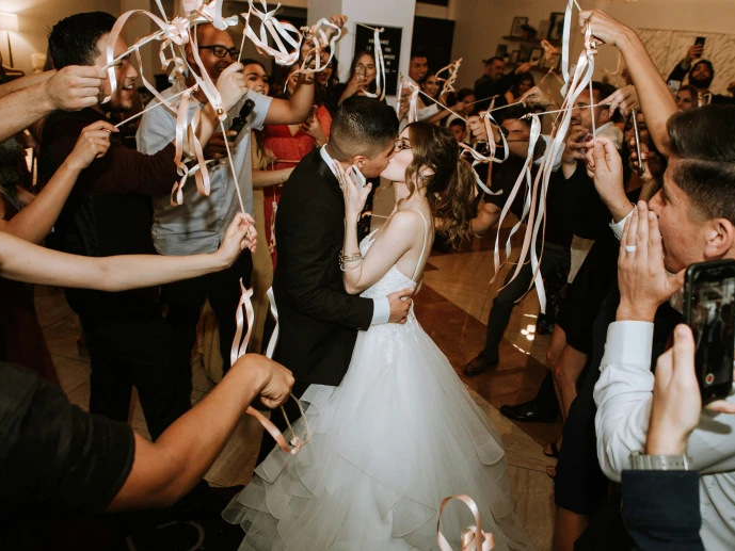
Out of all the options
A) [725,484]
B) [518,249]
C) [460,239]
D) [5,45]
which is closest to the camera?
[725,484]

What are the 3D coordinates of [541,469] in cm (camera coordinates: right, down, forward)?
(90, 101, 286)

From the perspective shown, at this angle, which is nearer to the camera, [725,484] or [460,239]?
[725,484]

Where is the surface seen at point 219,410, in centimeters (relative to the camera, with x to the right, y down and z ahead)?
(-30, 28, 113)

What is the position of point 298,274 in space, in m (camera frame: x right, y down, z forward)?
(-0.25, 0.00, 2.02)

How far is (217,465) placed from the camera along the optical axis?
2702mm

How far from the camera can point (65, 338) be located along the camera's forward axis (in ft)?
12.4

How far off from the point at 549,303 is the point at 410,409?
2.75 m

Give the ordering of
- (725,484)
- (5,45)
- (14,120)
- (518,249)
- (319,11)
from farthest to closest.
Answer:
1. (5,45)
2. (518,249)
3. (319,11)
4. (14,120)
5. (725,484)

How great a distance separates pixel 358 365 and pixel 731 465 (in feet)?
4.35

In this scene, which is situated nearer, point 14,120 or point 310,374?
point 14,120

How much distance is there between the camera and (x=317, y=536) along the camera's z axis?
192 centimetres

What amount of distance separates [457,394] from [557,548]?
66cm

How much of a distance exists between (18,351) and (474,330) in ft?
10.6

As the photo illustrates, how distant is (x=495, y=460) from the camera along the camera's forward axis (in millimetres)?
2216

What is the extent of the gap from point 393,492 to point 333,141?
1311 mm

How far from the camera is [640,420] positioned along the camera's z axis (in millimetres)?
1053

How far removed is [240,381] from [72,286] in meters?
0.68

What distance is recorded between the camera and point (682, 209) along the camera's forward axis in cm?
125

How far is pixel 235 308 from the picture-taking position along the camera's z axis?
9.76 ft

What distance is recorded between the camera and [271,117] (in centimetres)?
292

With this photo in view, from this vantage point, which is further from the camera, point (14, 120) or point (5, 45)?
point (5, 45)

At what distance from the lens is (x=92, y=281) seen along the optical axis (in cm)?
155
